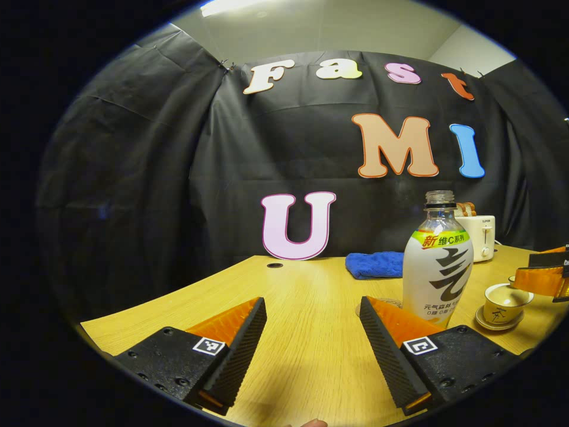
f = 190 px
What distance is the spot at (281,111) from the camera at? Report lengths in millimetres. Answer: 720
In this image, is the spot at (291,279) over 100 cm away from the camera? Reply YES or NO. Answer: NO
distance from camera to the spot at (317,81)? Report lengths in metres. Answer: 0.698
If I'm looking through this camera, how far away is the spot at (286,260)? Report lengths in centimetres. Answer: 65.7
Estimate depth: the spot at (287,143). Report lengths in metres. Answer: 0.715
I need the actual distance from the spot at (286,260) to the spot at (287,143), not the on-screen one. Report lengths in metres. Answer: 0.510
